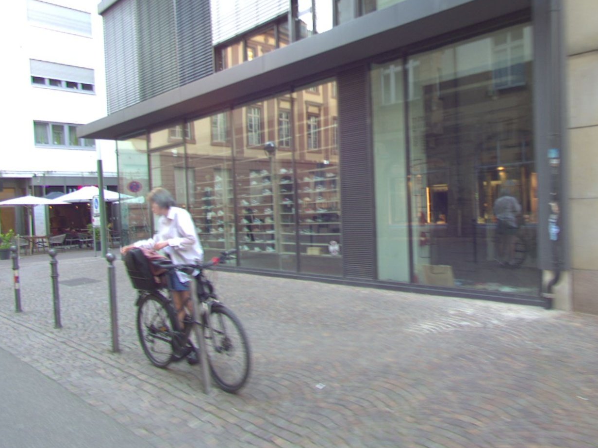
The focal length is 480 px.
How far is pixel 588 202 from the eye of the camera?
18.1 feet

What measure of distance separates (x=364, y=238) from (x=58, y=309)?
17.1 feet

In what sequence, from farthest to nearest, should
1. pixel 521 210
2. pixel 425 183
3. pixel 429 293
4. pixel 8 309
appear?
1. pixel 521 210
2. pixel 8 309
3. pixel 425 183
4. pixel 429 293

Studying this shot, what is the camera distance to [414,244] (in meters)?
7.43

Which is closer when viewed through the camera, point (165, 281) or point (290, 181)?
point (165, 281)

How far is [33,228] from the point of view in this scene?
80.1 ft

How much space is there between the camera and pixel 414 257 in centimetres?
747

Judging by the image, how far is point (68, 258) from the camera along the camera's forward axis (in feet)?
64.8

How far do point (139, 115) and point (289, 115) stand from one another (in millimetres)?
4478

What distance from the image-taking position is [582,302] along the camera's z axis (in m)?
5.61

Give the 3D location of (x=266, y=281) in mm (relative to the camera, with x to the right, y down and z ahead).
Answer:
(-603, 1106, 9666)

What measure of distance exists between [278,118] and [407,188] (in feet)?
11.1

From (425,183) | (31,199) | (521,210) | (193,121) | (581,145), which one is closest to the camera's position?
(581,145)

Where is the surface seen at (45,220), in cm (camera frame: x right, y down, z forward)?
(-1220, -16, 2479)

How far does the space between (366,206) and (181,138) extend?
20.8ft

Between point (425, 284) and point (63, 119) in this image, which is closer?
point (425, 284)

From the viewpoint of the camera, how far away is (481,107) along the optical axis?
11.5 metres

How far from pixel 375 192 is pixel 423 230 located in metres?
1.00

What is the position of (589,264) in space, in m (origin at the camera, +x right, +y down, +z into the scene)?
(3.50, 0.48, 5.56)

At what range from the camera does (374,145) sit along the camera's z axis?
8.08 m

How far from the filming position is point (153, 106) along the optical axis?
38.9 feet

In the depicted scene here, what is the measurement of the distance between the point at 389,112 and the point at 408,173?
129 centimetres

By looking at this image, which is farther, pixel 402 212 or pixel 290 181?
pixel 290 181
